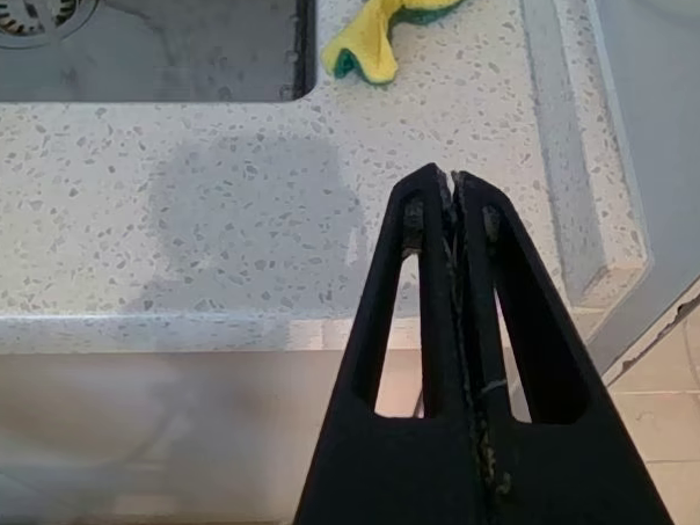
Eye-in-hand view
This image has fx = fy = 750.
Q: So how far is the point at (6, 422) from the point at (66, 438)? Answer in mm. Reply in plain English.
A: Roughly 38 millimeters.
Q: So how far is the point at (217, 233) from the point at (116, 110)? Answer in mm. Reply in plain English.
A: Roughly 77 millimeters.
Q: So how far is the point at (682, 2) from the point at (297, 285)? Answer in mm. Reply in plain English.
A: Roughly 169 millimeters.
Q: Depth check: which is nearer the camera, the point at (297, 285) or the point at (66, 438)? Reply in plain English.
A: It looks like the point at (297, 285) is nearer.
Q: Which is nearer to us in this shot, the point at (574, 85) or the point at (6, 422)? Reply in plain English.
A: It's the point at (574, 85).
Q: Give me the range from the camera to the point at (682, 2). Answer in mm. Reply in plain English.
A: About 234 millimeters.
